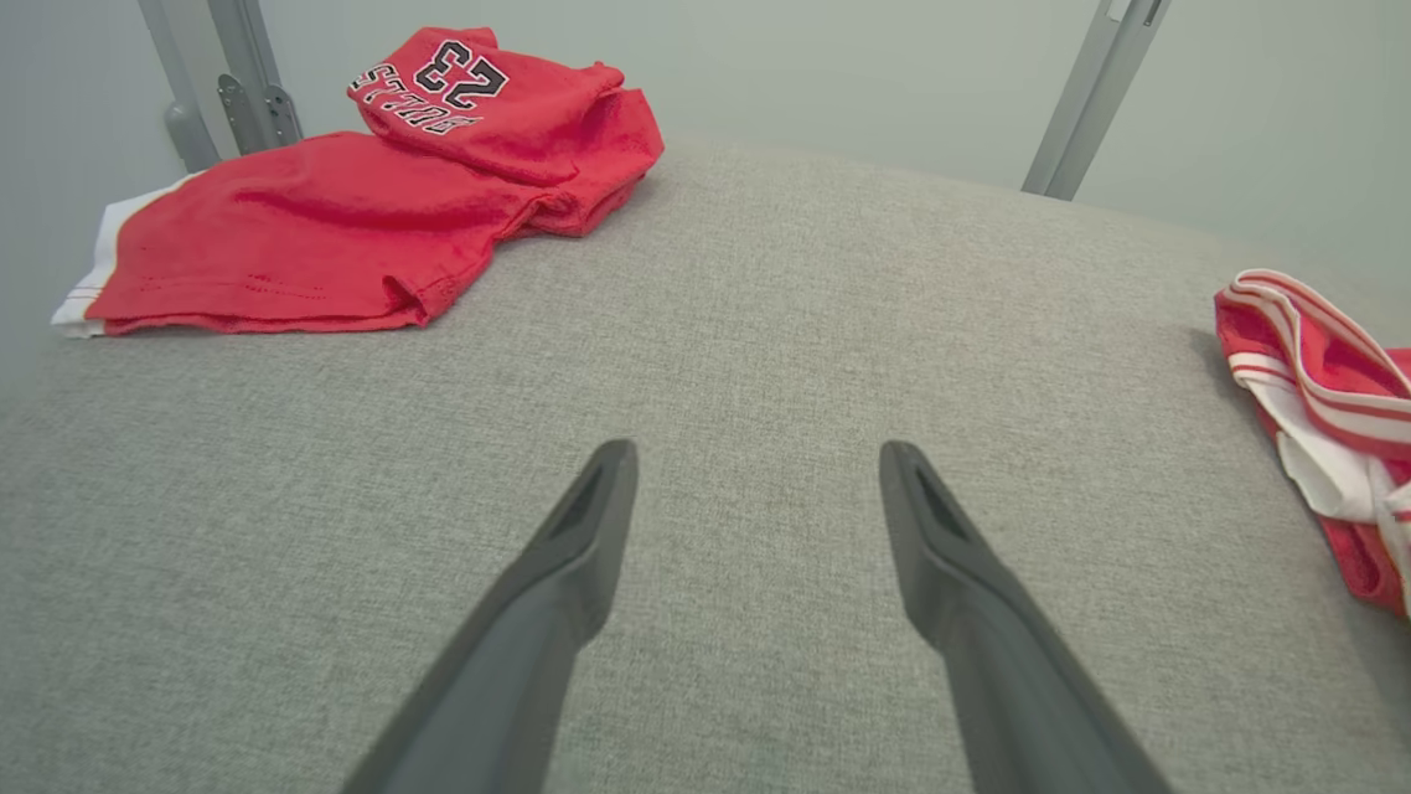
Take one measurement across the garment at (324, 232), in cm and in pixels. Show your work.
Physical span ≈ 22.4 cm
Edge pixels: (163, 324), (613, 69)
Apparent span = √((613 − 163)² + (324 − 69)²) = 517 px
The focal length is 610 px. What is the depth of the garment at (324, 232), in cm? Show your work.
Depth = focal length × physical span ÷ apparent span = 610 × 22.4 ÷ 517 = 26.4 cm
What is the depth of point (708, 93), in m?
0.67
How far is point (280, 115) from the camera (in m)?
0.71
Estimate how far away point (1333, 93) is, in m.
0.62
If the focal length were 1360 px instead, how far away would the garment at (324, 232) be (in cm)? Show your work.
Depth = focal length × physical span ÷ apparent span = 1360 × 22.4 ÷ 517 = 58.9 cm
